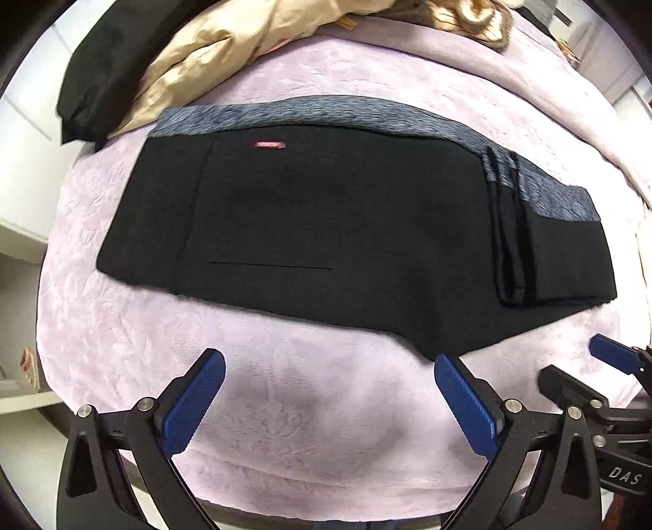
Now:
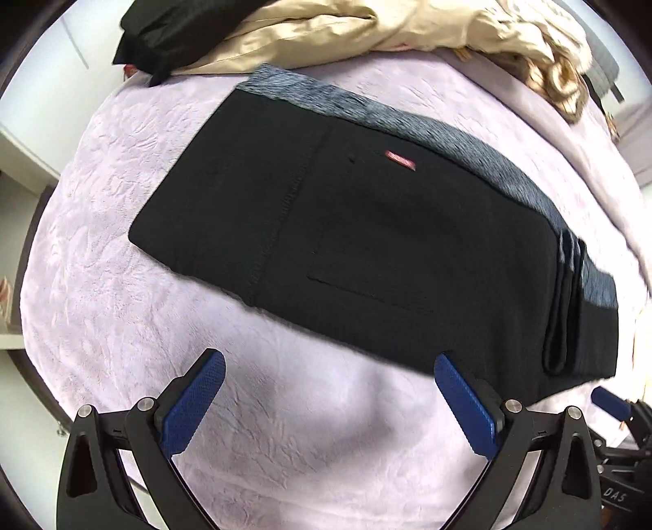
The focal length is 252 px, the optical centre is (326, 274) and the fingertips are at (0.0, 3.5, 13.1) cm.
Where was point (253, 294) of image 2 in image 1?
[171, 284]
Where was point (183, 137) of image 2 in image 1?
[122, 186]
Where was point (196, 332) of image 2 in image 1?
[148, 324]
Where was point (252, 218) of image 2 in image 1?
[167, 230]
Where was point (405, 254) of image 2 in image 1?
[288, 221]
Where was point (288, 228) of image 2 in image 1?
[190, 229]
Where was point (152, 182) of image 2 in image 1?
[107, 226]
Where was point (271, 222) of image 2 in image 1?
[179, 229]
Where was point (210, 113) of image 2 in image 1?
[134, 163]
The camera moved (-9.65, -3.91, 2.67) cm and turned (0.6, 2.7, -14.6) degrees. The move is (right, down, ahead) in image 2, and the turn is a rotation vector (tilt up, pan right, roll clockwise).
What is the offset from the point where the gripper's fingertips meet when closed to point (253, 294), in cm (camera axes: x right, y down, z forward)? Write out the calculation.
Same point in image 1: (171, 284)
Lens distortion: too large to triangulate
Depth ≈ 16.4 cm
Right of the camera = (x − centre x) × depth / focal length = (253 − 326) × 16.4 / 252 = -4.8 cm
Down from the camera = (y − centre y) × depth / focal length = (294 − 274) × 16.4 / 252 = 1.3 cm
Offset = (right, down, depth) − fingertips = (-4.8, 1.3, 16.4) − (0.0, 3.5, 13.1) = (-4.8, -2.2, 3.3) cm
If I closed now, would that point be between the fingertips? no
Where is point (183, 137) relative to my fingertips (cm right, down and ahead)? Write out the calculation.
Same point in image 1: (122, 186)
Lens distortion: too large to triangulate
Depth ≈ 19.9 cm
Right of the camera ≈ -14.6 cm
Down from the camera ≈ -14.0 cm
Offset = (right, down, depth) − fingertips = (-14.6, -14.0, 19.9) − (0.0, 3.5, 13.1) = (-14.6, -17.5, 6.8) cm
If I closed now, would that point be between the fingertips? no
